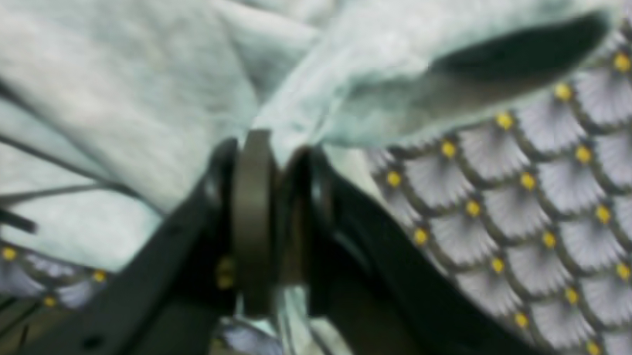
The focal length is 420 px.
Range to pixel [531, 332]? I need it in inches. 7.9 in
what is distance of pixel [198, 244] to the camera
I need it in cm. 7.9 cm
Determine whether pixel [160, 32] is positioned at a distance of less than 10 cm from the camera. no
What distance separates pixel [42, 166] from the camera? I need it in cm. 16.1 cm
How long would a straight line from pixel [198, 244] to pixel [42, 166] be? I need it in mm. 120 mm
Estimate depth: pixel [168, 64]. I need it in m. 0.159 m
